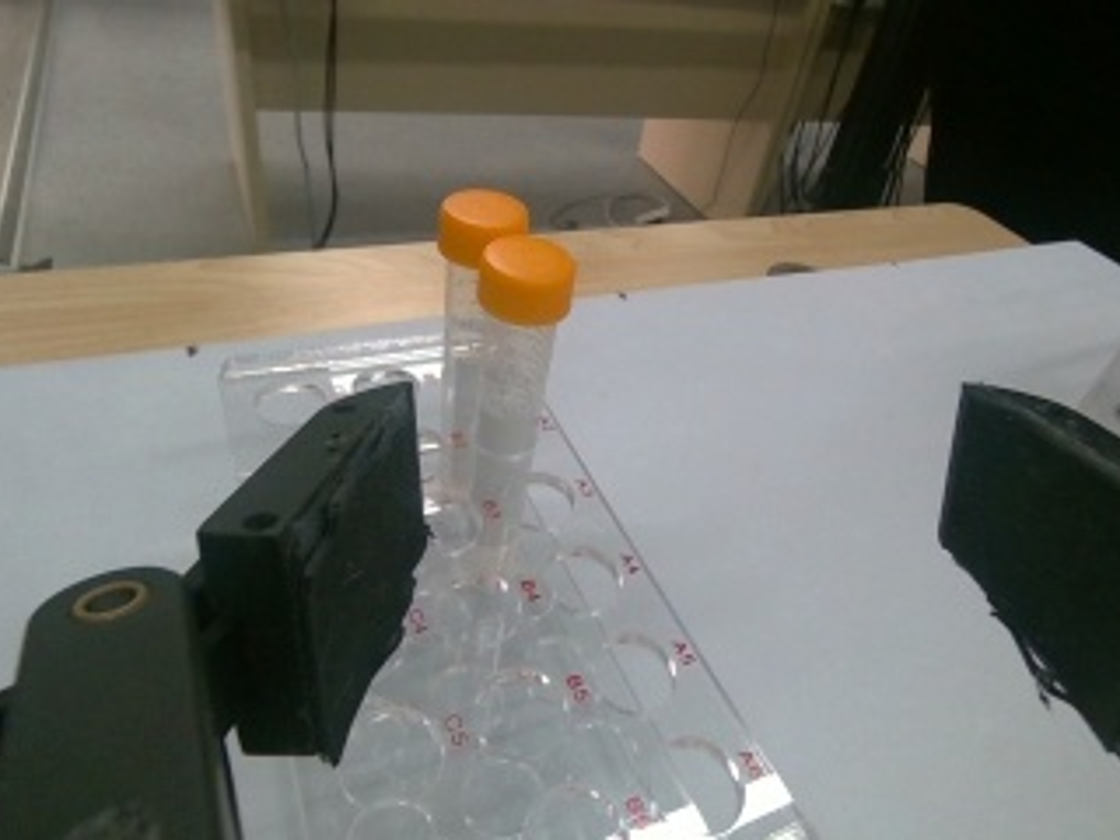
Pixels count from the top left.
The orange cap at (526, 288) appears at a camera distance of 157 millimetres.
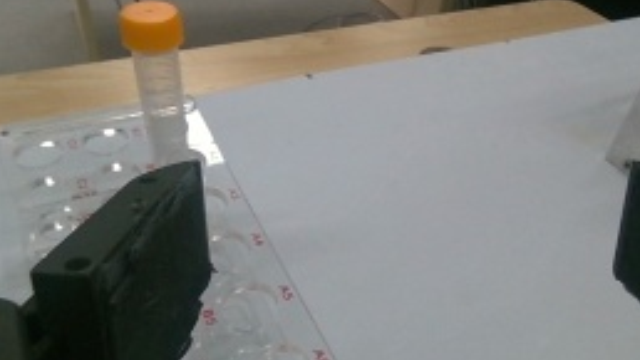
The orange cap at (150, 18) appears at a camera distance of 184 millimetres.
